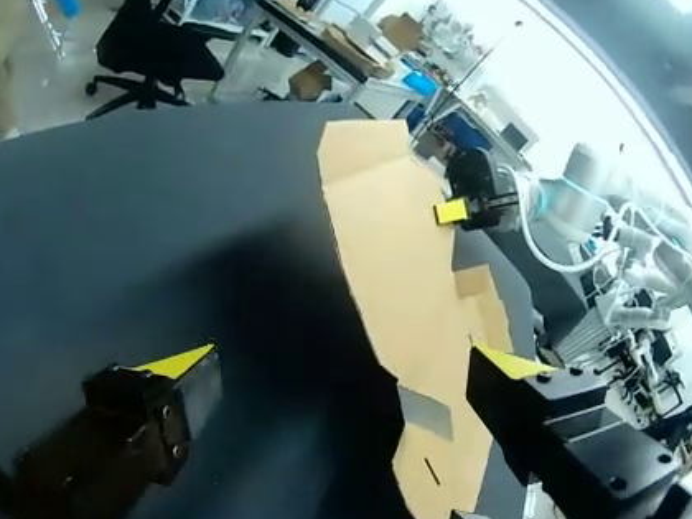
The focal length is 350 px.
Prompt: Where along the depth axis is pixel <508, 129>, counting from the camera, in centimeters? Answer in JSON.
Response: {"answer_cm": 396.4}

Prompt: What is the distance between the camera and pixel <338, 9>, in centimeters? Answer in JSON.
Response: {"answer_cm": 319.9}

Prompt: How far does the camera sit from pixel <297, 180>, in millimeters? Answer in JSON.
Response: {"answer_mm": 475}

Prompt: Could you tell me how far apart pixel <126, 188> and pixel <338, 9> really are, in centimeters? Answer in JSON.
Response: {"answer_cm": 401.7}

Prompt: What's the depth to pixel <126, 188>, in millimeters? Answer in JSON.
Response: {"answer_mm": 287}

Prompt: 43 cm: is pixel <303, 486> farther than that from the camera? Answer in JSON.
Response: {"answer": false}

